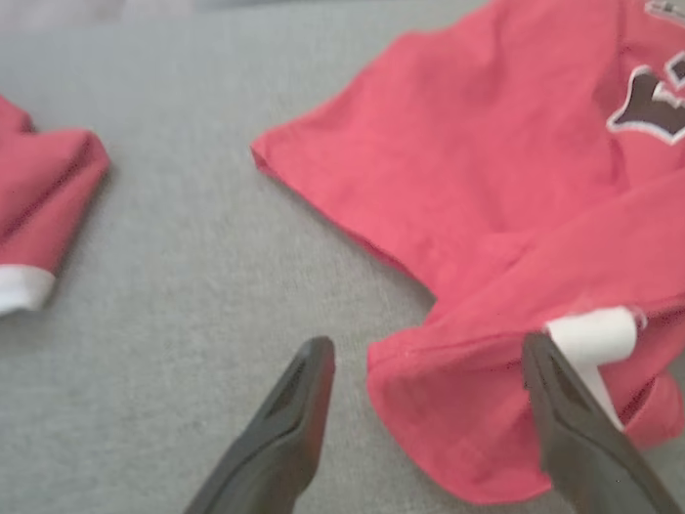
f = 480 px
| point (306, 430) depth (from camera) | 8.1 centimetres |
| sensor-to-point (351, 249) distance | 19.9 centimetres |
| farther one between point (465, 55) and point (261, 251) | Point (465, 55) |
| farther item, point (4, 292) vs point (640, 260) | Point (4, 292) |
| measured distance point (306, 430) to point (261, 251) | 12.7 centimetres |
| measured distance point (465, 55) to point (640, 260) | 14.2 centimetres |
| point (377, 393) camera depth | 13.8 centimetres |
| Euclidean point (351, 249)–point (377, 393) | 7.5 centimetres |
